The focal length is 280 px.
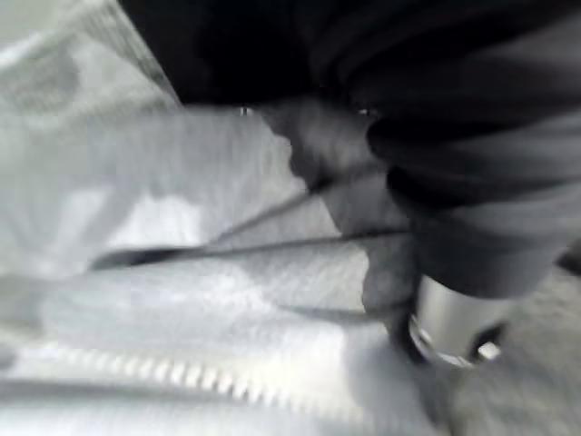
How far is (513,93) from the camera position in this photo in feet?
0.31

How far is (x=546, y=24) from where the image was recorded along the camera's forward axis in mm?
82

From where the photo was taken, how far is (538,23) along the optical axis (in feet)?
0.27

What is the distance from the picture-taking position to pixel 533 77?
91 mm

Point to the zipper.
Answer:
(181, 372)

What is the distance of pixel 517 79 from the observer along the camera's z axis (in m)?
0.09

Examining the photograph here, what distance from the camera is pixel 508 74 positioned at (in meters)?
0.09

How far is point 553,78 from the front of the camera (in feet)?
0.29
